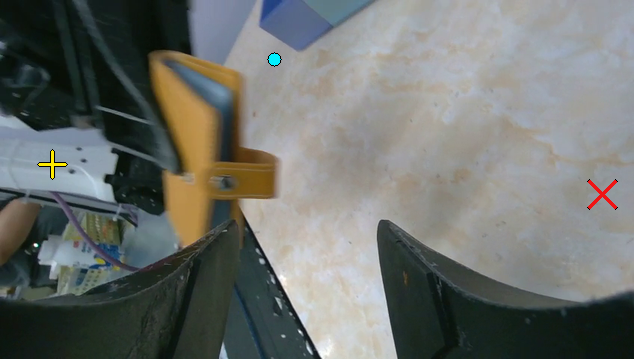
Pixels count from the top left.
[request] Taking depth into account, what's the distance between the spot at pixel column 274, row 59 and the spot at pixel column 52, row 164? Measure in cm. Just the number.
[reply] 34.4
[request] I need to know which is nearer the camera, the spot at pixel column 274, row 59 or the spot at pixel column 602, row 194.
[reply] spot at pixel column 602, row 194
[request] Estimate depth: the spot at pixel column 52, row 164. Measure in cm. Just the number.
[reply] 40.4
